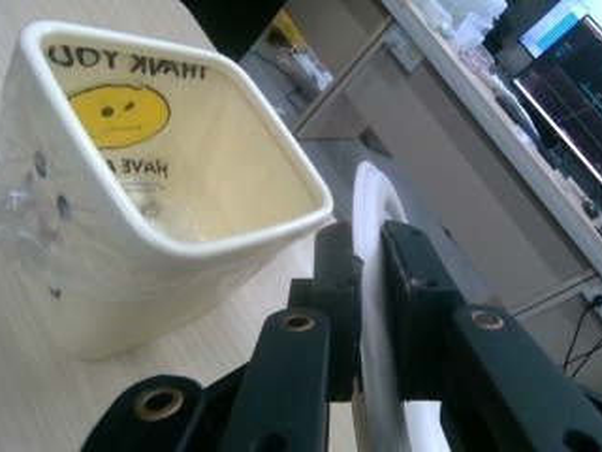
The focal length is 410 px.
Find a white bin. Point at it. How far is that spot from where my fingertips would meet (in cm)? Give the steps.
Where the fingertips would meet: pixel (361, 250), depth ≈ 11.2 cm
White bin: pixel (153, 187), depth ≈ 37.4 cm
Ahead = object depth − fingertip depth = 37.4 − 11.2 = 26.2 cm
Right of the fingertips ≈ -17.0 cm
Down from the fingertips ≈ -4.2 cm
Total distance = √(ahead² + right² + down²) = √(26.2² + (-17.0)² + (-4.2)²) = 31.5 cm
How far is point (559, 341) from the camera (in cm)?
147.8
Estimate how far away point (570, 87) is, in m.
1.629
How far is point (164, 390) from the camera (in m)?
0.056
